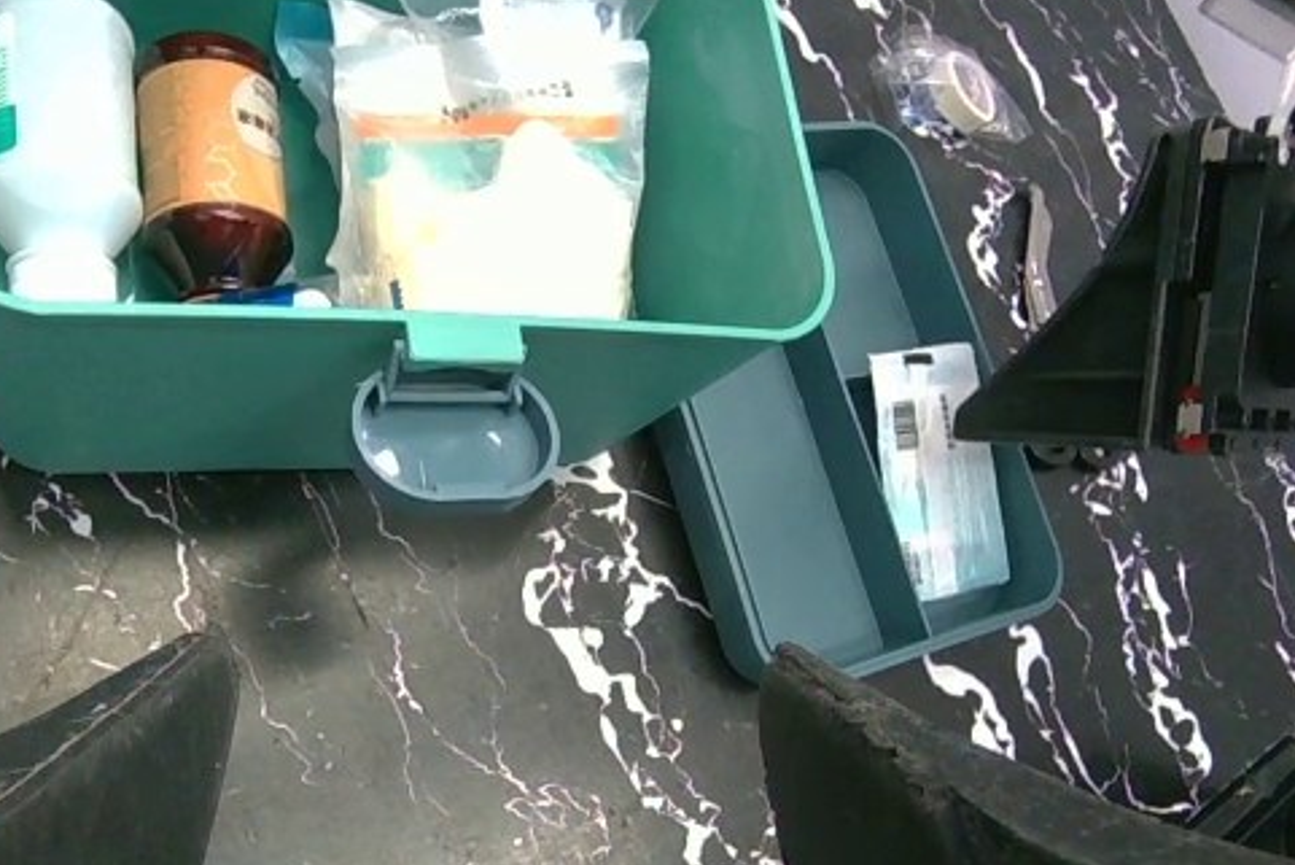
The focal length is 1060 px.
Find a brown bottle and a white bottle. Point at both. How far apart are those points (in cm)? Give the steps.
Brown bottle: pixel (219, 235), depth ≈ 30.5 cm
White bottle: pixel (57, 160), depth ≈ 28.8 cm
Gap across the image ≈ 4.4 cm
Depth gap = 30.5 - 28.8 = 1.7 cm
Distance = √(gap across the image² + depth gap²) = √(4.4² + 1.7²) = 4.7 cm
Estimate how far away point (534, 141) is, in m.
0.308
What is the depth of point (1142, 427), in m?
0.327
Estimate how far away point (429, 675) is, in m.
0.340
